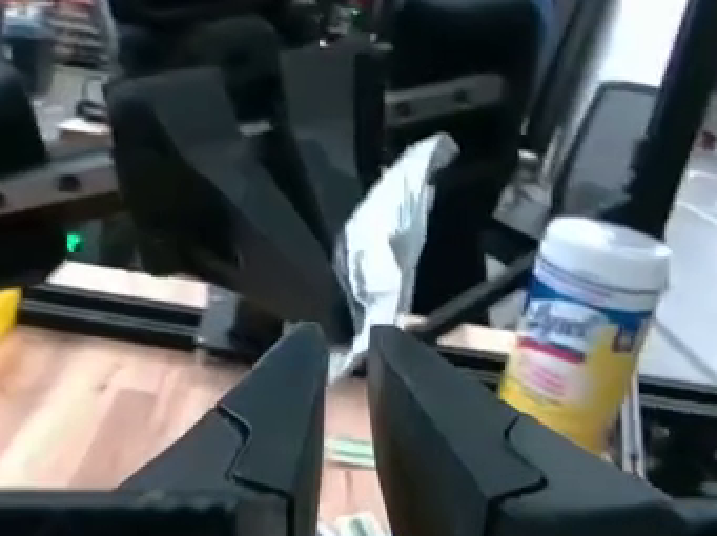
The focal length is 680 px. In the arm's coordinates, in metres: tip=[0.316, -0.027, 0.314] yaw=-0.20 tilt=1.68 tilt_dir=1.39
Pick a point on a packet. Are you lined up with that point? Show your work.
Packet: at (396, 225)
Where the gripper would land if lowered vertically: below the picture
Gap right in the picture: about 0.009 m
Gap up in the picture: about 0.033 m
Picture right, in the arm's axes = (cos(yaw), sin(yaw)) = (cos(-0.20), sin(-0.20)) = (0.980, -0.199)
Picture up, in the arm's axes = (-sin(yaw), cos(yaw)) = (0.199, 0.980)
Move = gap right * picture right + gap up * picture up = 0.009 * (0.980, -0.199) + 0.033 * (0.199, 0.980) = (0.015, 0.031) m
Target = tip + move = (0.316, -0.027) + (0.015, 0.031) = (0.331, 0.004) m
Length of the move = sqrt(0.015^2 + 0.031^2) = 0.034 m
Lined up (within 0.02 m)? 0.034 >= 0.02, so no
